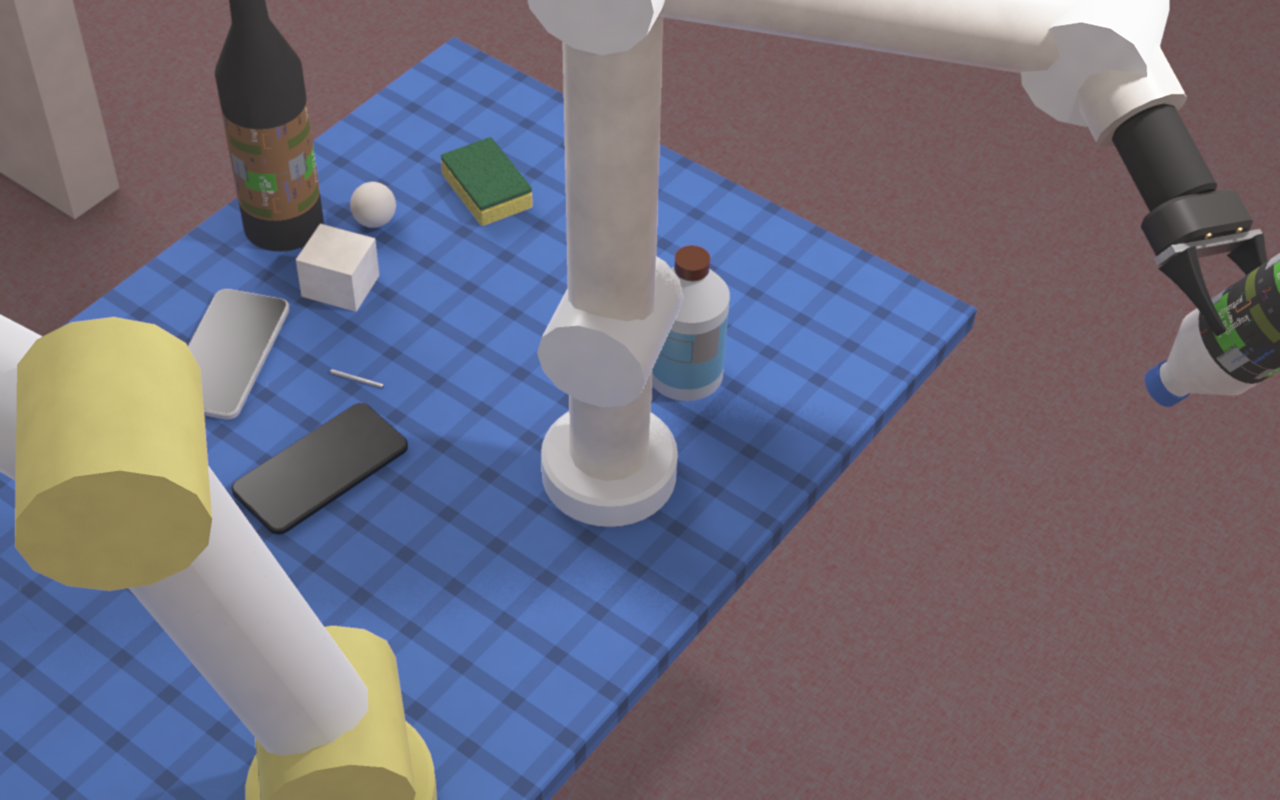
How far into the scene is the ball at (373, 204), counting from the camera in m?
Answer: Approx. 1.76 meters
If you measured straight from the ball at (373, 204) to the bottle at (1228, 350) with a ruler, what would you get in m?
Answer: Approx. 0.84 meters
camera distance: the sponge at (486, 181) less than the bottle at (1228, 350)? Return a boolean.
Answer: False
